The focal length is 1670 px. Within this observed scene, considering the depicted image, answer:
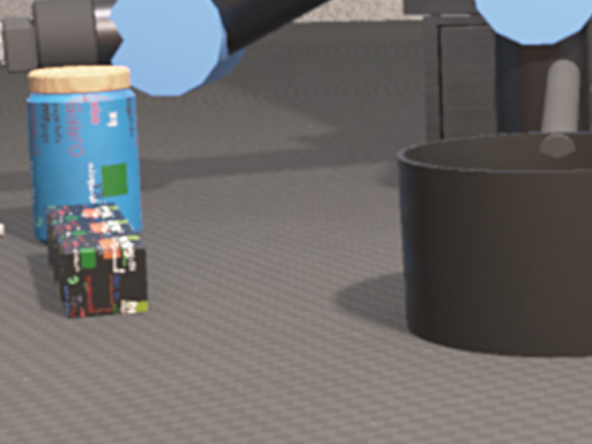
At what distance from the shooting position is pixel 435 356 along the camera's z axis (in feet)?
2.793

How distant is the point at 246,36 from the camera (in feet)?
4.440

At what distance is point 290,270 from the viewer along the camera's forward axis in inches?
42.99

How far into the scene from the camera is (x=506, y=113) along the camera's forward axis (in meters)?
1.256

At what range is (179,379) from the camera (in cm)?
82.8

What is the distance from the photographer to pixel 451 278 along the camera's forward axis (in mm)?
858

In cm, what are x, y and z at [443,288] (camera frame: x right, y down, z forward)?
(7.6, 3.5, 86.4)

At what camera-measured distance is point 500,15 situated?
1219mm

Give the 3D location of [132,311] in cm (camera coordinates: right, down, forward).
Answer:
(-9.6, 5.2, 98.2)

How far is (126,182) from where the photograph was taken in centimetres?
121.0
